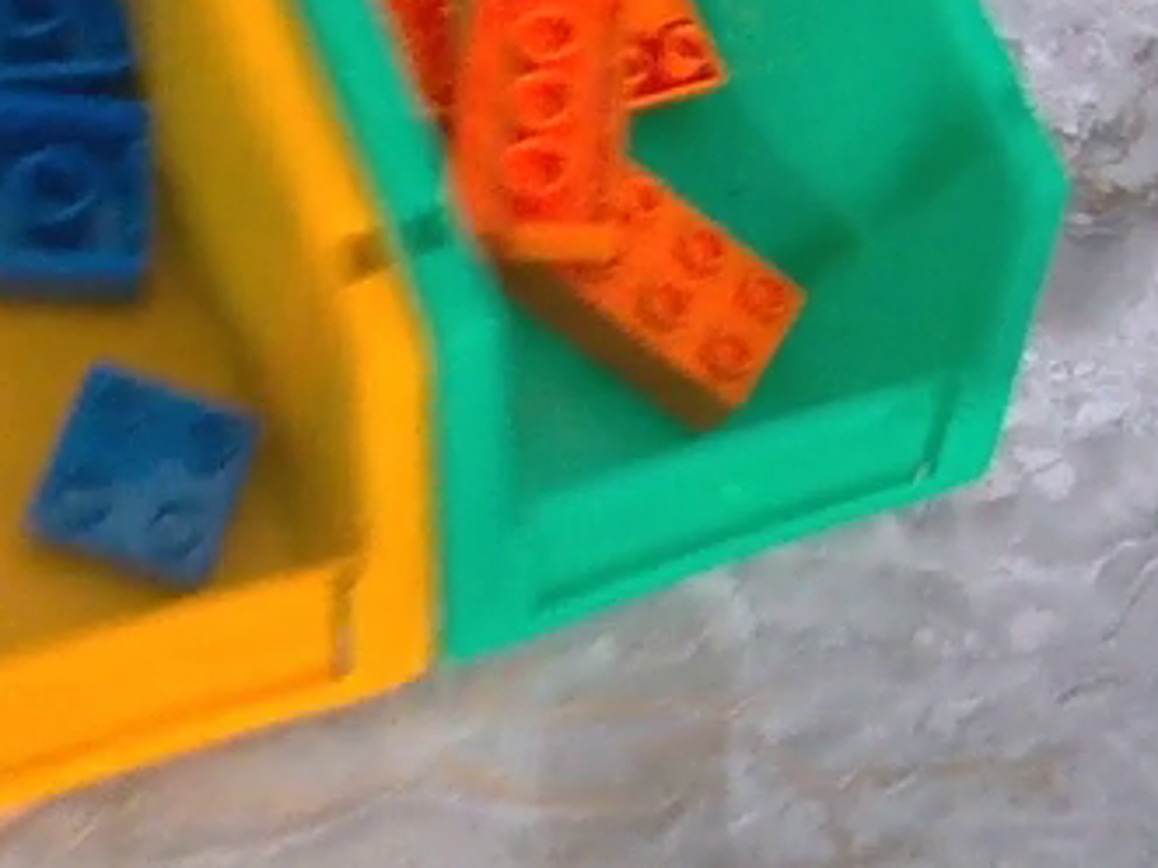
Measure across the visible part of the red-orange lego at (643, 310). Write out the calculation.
True span: about 3.5 cm
Edges: (605, 362), (710, 222)
Span in pixels = sqrt((710 - 605)^2 + (362 - 222)^2) = 175 px
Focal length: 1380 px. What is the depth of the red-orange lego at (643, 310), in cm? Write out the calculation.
Distance = focal length * true span / span in pixels = 1380 * 3.5 / 175 = 27.6 cm
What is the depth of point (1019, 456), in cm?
31.6
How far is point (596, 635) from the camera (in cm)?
27.6
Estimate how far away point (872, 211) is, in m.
0.270
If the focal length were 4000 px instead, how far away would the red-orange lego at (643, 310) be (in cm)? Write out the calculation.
Distance = focal length * true span / span in pixels = 4000 * 3.5 / 175 = 80.0 cm
